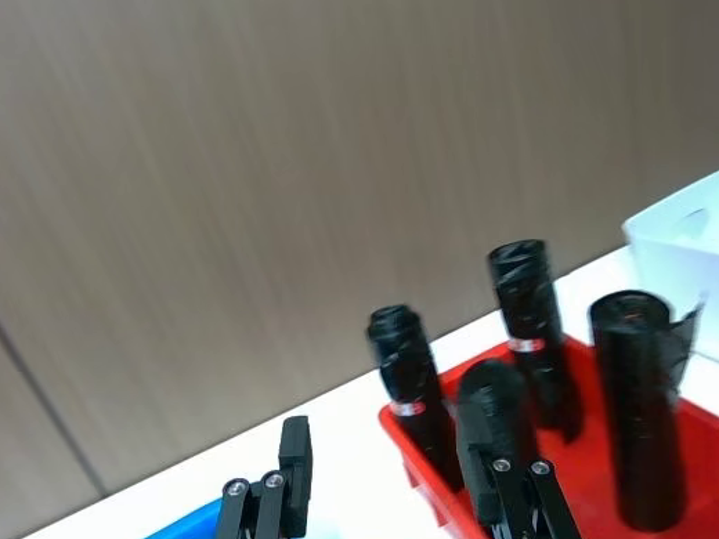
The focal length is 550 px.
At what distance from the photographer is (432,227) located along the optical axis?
60.9cm

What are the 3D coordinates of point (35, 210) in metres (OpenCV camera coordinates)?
(-0.281, -0.051, 0.468)

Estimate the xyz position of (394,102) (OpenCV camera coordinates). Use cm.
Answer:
(3.6, -17.1, 55.2)

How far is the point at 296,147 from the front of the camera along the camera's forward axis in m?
0.530

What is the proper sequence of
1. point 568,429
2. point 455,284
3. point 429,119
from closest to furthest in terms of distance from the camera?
point 568,429 < point 429,119 < point 455,284

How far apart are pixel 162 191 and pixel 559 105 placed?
446 mm

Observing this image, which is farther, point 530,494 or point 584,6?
point 584,6

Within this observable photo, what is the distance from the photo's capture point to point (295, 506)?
0.157 m

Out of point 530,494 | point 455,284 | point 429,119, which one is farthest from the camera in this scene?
point 455,284

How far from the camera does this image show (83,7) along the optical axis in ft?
1.434

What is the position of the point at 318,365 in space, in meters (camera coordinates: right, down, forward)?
(-0.045, 0.106, 0.609)

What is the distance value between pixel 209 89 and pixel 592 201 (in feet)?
1.563

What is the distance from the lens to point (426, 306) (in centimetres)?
63.7

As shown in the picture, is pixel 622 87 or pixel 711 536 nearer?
pixel 711 536

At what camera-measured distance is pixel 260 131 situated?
1.688ft

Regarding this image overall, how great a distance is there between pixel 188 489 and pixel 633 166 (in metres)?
0.642

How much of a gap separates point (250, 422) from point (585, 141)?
50.8 centimetres

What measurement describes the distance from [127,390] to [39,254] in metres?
0.156

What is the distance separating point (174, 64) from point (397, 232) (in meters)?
0.277

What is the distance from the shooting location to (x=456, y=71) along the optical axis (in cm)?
56.6

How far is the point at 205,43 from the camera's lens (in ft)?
1.560

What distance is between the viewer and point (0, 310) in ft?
1.577

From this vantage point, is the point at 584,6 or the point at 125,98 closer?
the point at 125,98
